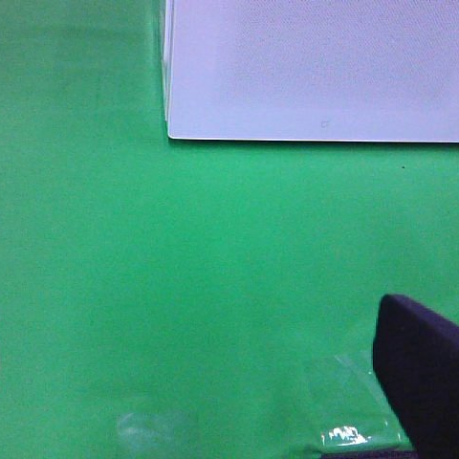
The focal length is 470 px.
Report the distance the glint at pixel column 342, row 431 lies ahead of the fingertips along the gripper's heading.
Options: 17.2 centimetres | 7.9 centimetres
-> 17.2 centimetres
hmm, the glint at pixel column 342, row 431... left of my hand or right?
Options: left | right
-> right
